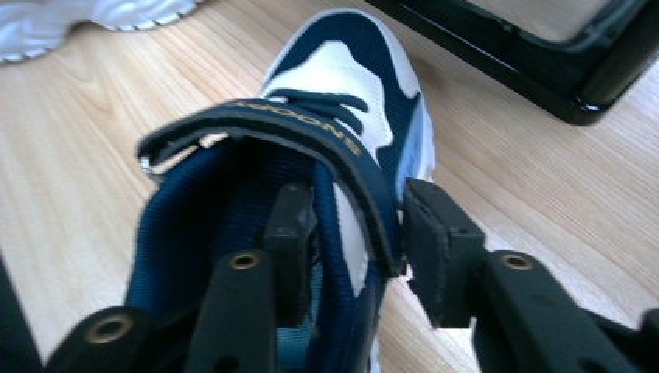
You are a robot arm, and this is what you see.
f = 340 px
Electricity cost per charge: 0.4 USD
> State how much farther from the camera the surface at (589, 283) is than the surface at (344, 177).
about 6.4 cm
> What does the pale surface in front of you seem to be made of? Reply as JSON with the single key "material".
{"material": "wood"}
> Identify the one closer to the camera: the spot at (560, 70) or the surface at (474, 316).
the surface at (474, 316)
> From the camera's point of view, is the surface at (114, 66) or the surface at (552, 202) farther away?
the surface at (114, 66)
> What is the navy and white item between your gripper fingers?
A shoe
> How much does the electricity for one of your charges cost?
0.4 USD
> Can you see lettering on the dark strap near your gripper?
Yes, there is
